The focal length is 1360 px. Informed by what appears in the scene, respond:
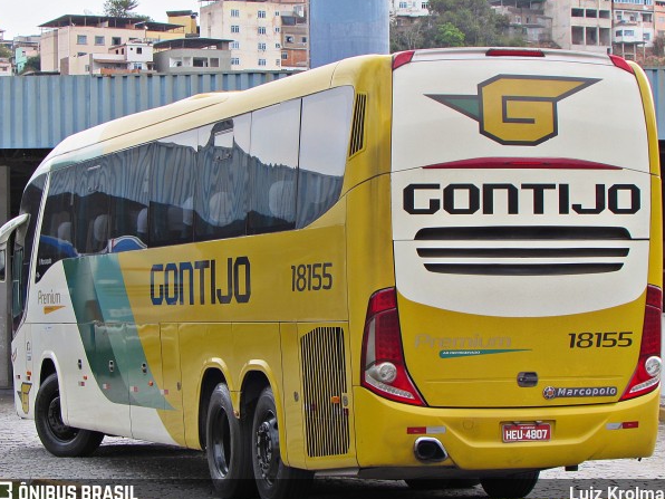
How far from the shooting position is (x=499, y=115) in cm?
1003

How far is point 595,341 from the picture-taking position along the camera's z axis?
1014 cm

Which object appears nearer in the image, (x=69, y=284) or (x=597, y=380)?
(x=597, y=380)

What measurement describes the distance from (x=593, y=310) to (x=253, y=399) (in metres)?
3.29

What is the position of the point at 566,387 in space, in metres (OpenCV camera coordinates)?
(1.72, 1.02, 10.05)

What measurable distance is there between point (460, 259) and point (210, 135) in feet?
12.9

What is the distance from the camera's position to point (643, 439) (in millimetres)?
10272

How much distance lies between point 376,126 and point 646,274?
236 centimetres

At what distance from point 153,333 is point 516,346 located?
522 centimetres

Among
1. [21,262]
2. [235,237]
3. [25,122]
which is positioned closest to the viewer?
[235,237]

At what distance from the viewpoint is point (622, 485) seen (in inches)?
501

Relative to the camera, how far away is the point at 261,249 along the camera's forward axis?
458 inches

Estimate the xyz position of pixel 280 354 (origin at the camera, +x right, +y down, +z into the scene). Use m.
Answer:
(-0.43, 0.86, 11.20)

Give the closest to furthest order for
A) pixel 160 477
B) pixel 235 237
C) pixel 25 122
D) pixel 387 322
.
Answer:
pixel 387 322, pixel 235 237, pixel 160 477, pixel 25 122

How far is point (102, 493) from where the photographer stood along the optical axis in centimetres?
1236

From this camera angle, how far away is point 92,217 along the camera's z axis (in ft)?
52.5

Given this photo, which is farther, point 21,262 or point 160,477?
point 21,262

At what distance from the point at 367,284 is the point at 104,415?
6.60 meters

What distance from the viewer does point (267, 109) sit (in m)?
11.8

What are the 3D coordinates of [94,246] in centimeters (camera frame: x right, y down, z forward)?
(-277, -4, 1585)

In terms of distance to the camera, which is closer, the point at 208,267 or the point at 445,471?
the point at 445,471

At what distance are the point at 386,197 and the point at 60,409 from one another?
8.30 m

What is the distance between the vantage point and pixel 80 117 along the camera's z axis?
95.8 feet
